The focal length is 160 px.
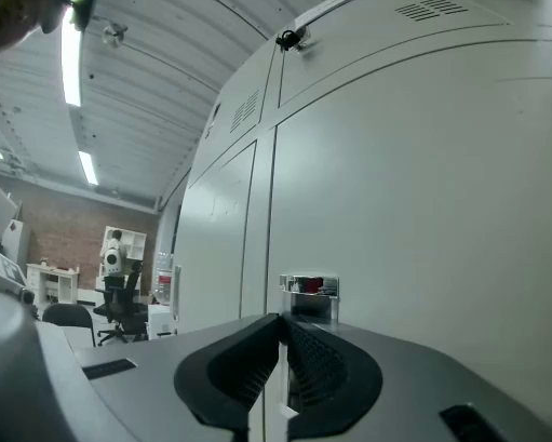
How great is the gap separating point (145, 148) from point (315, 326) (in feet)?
10.442

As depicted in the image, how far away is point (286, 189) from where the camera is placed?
4.79 inches

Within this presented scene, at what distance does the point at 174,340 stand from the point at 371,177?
129 millimetres

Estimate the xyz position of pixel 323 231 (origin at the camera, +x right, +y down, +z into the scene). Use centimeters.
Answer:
(2.7, 0.6, 9.0)

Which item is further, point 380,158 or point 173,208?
point 173,208

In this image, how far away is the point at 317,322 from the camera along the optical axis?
87 mm

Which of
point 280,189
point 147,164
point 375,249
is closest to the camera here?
point 375,249

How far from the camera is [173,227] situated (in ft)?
11.280

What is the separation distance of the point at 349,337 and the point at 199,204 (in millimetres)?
280

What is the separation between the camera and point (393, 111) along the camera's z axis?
7.4 cm

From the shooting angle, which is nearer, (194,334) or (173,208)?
(194,334)

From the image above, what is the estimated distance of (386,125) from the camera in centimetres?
7.6

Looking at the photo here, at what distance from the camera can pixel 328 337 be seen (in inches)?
2.76

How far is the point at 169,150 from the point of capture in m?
2.275

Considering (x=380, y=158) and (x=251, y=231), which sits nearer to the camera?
(x=380, y=158)

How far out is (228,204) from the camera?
186 millimetres

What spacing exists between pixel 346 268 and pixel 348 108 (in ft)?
0.356

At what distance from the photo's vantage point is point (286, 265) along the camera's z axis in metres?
0.103

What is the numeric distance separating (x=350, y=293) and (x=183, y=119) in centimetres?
244.0

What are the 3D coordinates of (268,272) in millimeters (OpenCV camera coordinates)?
(-6, 37, 114)

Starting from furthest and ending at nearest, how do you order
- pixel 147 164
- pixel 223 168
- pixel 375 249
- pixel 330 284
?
1. pixel 147 164
2. pixel 223 168
3. pixel 330 284
4. pixel 375 249

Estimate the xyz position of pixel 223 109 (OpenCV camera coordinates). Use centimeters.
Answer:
(-13.2, -27.6, 35.8)

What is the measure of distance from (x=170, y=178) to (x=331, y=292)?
3.856 m
